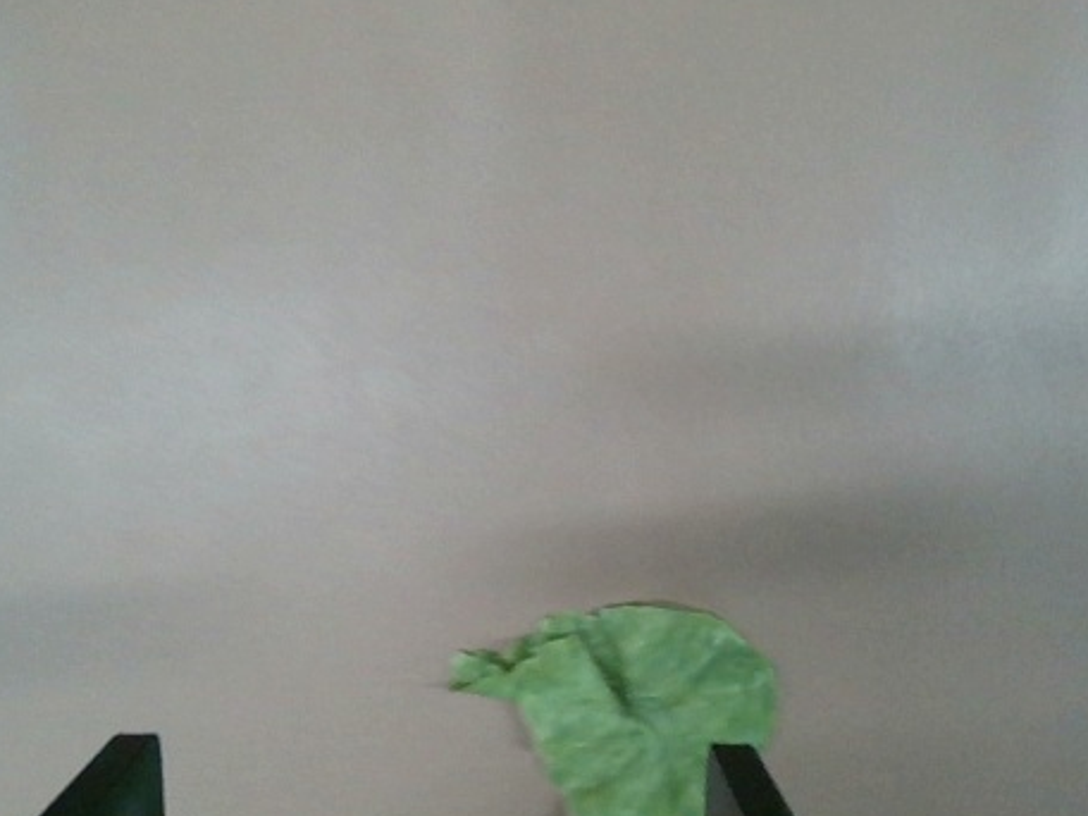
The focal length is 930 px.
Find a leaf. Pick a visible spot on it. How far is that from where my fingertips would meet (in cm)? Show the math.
Where the fingertips would meet: at (436, 789), depth: about 16.4 cm
Leaf: at (626, 690), depth: about 42.0 cm
Ahead = object depth - fingertip depth = 42.0 - 16.4 = 25.6 cm
Right of the fingertips: about 7.0 cm
Down from the fingertips: about 5.2 cm
Straight-line distance = sqrt(ahead^2 + right^2 + down^2) = sqrt(25.6^2 + 7.0^2 + 5.2^2) = 27.0 cm
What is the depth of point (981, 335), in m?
0.41
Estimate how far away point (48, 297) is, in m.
0.42
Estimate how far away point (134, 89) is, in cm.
41.8
